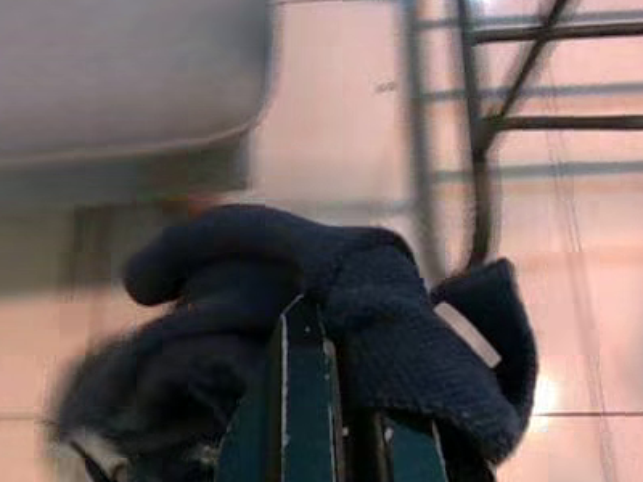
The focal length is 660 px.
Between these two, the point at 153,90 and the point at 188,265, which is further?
the point at 153,90

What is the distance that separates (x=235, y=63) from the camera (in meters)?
0.481

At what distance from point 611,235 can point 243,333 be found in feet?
2.403

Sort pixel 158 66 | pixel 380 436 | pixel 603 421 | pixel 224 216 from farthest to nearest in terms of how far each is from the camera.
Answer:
pixel 603 421, pixel 158 66, pixel 224 216, pixel 380 436

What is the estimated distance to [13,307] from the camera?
796 millimetres

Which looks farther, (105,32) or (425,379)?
(105,32)

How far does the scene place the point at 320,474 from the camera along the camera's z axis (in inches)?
2.74

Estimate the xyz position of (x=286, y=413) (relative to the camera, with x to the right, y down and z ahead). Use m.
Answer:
(-0.004, 0.020, 0.075)

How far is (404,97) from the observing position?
33.52 inches

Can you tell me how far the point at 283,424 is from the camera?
0.074 m

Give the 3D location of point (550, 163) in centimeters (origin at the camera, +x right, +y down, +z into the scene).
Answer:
(27.7, -9.5, 80.4)

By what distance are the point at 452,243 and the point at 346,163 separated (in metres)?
0.165

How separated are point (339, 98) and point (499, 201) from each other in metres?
0.242

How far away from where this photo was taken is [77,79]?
478 mm

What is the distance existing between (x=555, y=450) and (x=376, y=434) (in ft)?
2.264

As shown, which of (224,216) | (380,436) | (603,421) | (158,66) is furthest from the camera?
(603,421)

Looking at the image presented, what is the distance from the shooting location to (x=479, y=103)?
0.726 m

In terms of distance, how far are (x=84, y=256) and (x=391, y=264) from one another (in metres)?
0.777

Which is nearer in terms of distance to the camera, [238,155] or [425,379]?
[425,379]

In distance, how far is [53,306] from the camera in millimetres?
795

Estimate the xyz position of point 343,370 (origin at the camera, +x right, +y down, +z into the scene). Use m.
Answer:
(0.003, 0.016, 0.084)

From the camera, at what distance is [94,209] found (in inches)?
32.82

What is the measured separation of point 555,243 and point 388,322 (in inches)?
28.93
